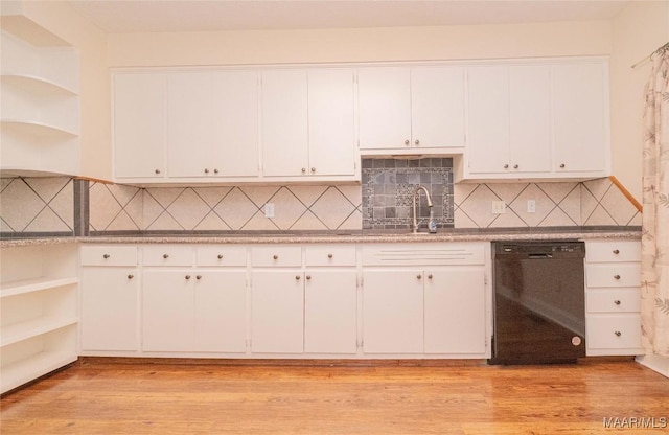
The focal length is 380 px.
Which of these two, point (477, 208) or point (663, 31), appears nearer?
point (663, 31)

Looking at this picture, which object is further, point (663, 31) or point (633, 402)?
point (663, 31)

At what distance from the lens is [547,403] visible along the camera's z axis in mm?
2064

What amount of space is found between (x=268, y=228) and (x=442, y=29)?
2176 mm

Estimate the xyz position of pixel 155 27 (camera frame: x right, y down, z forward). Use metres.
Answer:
(-1.42, -1.51, 3.00)

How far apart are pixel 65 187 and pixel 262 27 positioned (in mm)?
1912

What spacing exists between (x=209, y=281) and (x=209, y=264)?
12cm

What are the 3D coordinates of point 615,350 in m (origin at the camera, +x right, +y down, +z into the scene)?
(1.93, 0.92, 2.60)

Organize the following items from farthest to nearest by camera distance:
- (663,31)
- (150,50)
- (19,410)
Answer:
1. (150,50)
2. (663,31)
3. (19,410)

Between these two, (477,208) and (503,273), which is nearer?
(503,273)

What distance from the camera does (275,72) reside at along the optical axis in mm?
3041

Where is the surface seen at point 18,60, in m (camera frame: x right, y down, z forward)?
(-2.18, -1.09, 2.61)

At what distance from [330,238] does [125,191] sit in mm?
1897

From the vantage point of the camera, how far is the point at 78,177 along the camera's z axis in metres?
2.74

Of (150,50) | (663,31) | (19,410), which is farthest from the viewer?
(150,50)

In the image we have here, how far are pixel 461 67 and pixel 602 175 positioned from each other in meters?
1.38

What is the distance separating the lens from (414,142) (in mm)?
2986

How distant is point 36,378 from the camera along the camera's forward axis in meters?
2.36

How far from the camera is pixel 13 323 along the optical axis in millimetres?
2521

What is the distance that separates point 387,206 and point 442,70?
3.87ft

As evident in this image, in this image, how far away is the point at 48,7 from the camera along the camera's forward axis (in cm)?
253

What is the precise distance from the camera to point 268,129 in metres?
3.04

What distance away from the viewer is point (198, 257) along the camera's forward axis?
8.81 feet
